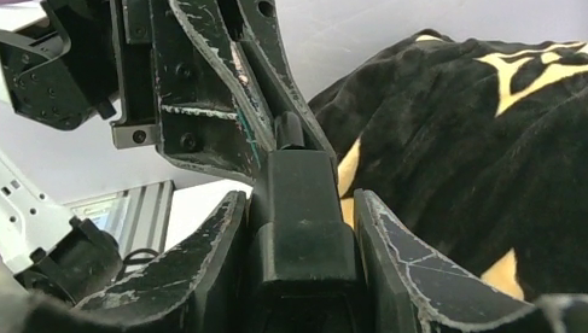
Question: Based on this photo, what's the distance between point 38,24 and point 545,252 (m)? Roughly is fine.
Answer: ~0.41 m

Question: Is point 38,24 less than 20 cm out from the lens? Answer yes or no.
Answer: no

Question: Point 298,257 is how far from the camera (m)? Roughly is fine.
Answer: About 0.10 m.

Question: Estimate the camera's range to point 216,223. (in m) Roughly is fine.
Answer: About 0.11 m from the camera.

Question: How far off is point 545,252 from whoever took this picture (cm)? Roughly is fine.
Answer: The camera is 41 cm from point 545,252.

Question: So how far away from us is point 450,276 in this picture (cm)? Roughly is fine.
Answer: 9 cm or so.

